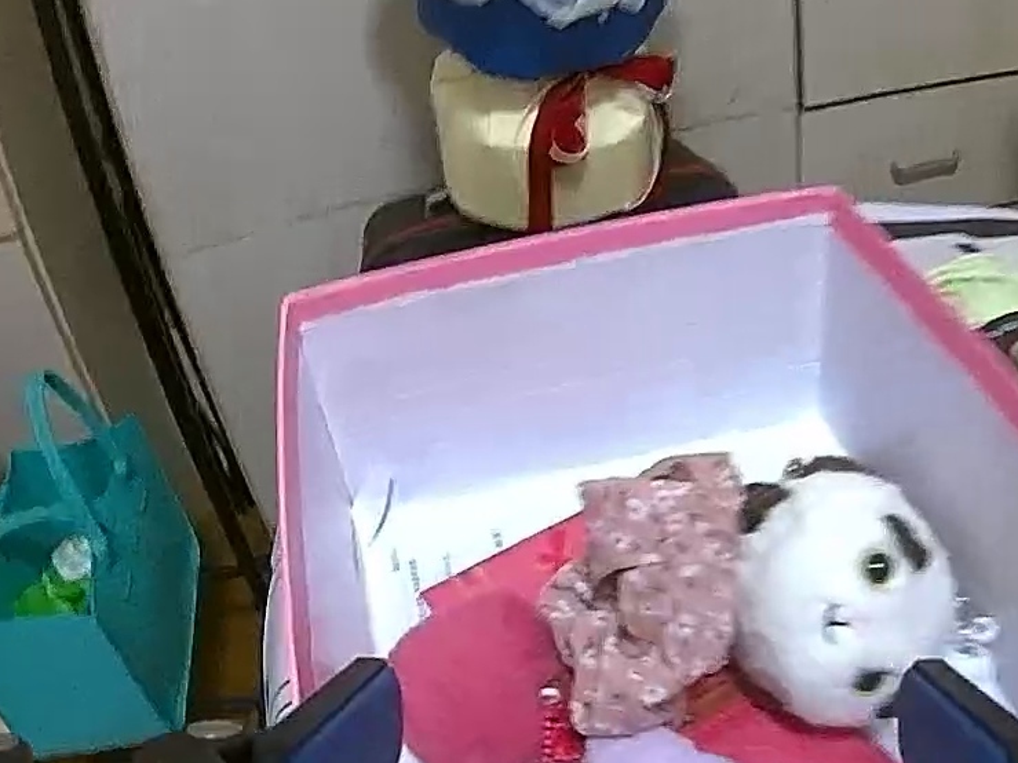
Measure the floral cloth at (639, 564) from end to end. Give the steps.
Physical size ≈ 7.5 cm
Edge pixels: (634, 733), (643, 473)
Size in the image = √((643 - 634)² + (733 - 473)²) = 260 px
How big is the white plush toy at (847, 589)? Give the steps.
Physical size ≈ 7.8 cm
Edge pixels: (839, 729), (855, 466)
Size in the image = √((855 - 839)² + (729 - 466)²) = 263 px
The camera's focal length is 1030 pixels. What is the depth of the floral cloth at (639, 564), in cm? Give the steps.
Depth = focal length · physical size / size in the image = 1030 · 7.5 / 260 = 29.7 cm
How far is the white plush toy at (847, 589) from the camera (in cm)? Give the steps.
Depth = focal length · physical size / size in the image = 1030 · 7.8 / 263 = 30.5 cm
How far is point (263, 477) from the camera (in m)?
1.161
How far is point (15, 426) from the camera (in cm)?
110.7
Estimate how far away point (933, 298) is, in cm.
31.6
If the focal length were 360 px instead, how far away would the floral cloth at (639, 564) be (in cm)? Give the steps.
Depth = focal length · physical size / size in the image = 360 · 7.5 / 260 = 10.4 cm
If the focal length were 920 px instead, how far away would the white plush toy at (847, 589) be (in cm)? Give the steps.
Depth = focal length · physical size / size in the image = 920 · 7.8 / 263 = 27.3 cm
